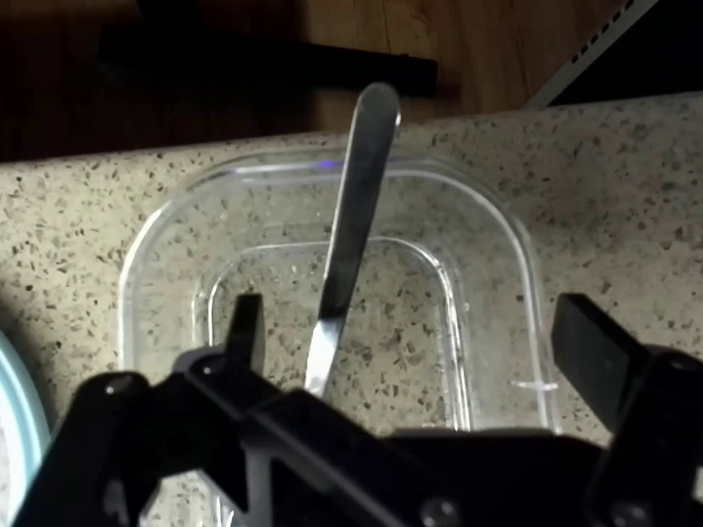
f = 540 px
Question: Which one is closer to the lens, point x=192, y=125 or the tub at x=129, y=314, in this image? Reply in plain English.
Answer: The tub at x=129, y=314 is closest.

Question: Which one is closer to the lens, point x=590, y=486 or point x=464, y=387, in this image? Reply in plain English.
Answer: Point x=590, y=486 is closest.

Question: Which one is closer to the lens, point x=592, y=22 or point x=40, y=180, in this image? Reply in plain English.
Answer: Point x=40, y=180 is closest.

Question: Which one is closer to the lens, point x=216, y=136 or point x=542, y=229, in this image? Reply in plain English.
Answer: Point x=542, y=229 is closest.

